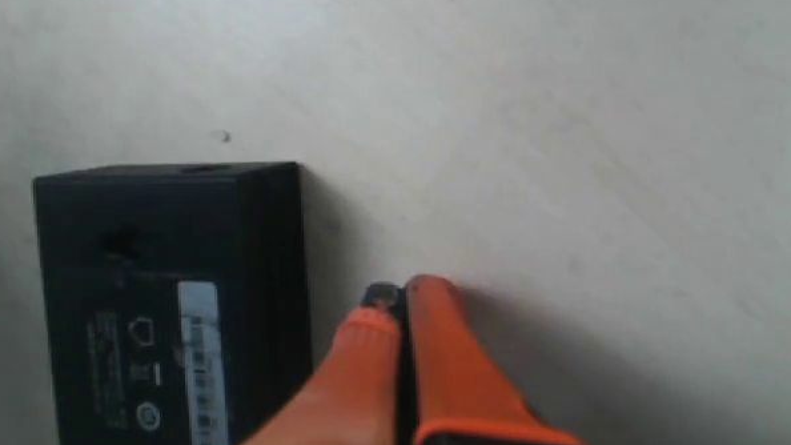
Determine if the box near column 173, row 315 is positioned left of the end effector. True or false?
true

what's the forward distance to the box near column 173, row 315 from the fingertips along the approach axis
0.5 centimeters

